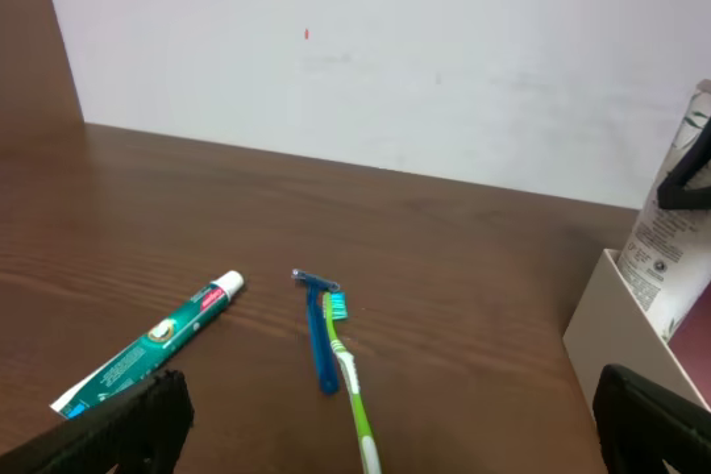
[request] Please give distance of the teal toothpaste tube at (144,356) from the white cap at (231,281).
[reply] About 86 mm
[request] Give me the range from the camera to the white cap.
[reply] About 347 mm
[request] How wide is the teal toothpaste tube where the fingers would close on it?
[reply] About 24 mm
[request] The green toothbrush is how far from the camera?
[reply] About 360 mm
